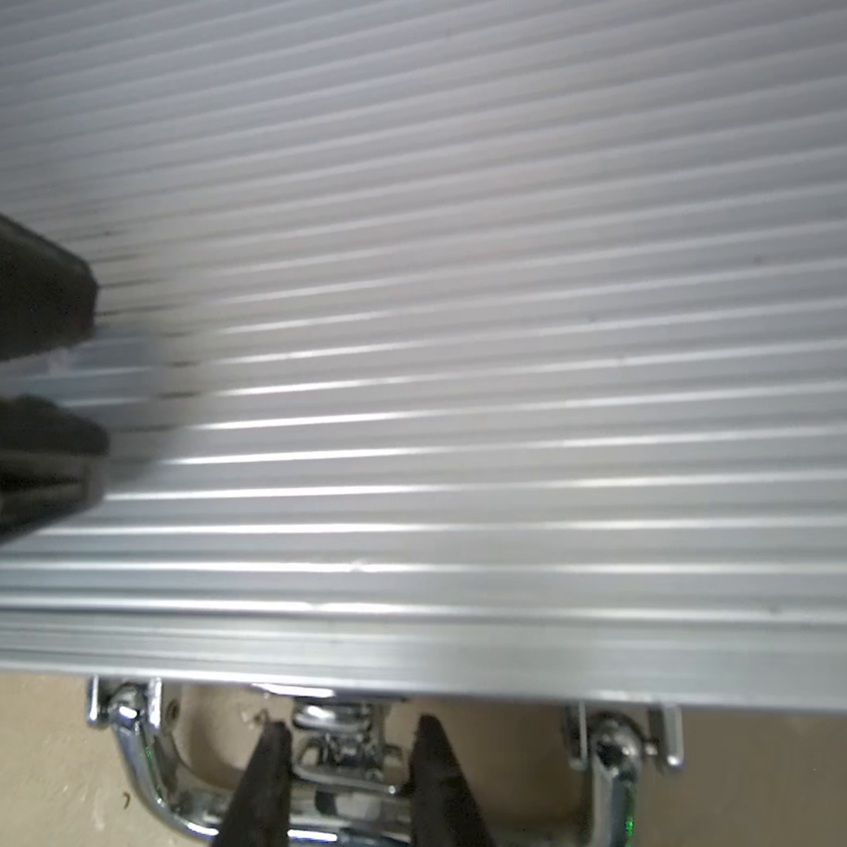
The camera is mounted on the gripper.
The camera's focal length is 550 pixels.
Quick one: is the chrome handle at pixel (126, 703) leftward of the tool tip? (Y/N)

Y

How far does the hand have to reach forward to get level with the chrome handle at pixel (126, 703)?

2.5 cm

